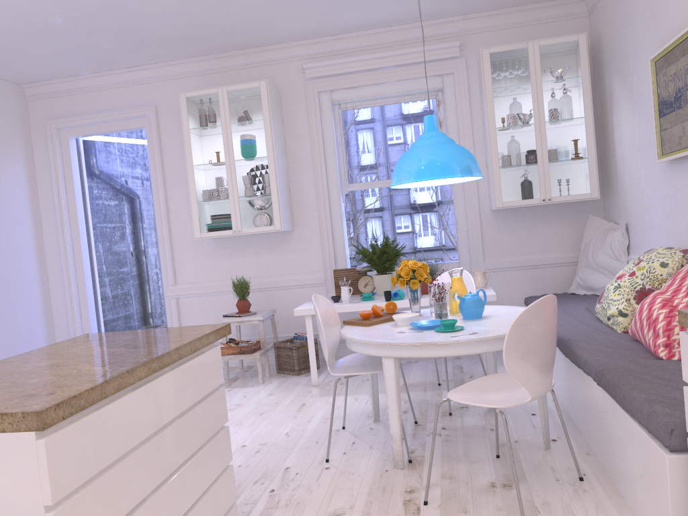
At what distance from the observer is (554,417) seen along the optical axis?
134 inches

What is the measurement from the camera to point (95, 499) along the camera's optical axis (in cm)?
146

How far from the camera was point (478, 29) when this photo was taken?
204 inches

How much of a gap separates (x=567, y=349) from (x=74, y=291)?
190 inches

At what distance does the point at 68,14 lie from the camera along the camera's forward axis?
4309 mm

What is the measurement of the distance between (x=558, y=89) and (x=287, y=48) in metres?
2.40

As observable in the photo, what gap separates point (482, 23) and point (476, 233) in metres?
1.82

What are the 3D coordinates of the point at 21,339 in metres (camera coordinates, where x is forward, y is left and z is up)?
(5.58, 3.02, -0.76)

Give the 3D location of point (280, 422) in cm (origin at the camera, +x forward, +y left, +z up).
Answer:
(381, 41, -105)

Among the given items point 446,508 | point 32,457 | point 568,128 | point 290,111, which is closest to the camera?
point 32,457

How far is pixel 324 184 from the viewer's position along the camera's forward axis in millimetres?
5494

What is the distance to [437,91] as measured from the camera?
5406mm

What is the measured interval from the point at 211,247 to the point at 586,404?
3.80 metres

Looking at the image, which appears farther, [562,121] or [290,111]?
[290,111]

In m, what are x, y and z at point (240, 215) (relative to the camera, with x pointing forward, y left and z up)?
(5.24, 0.91, 0.37)

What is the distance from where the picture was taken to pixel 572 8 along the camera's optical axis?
5037mm

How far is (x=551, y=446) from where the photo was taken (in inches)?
117

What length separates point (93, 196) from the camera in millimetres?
6243

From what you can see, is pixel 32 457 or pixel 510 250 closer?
pixel 32 457

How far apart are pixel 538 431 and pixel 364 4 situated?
3.38m

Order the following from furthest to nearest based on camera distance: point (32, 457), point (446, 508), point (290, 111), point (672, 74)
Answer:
point (290, 111), point (672, 74), point (446, 508), point (32, 457)

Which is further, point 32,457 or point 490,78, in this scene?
point 490,78

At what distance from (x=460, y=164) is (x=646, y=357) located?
1.39 metres
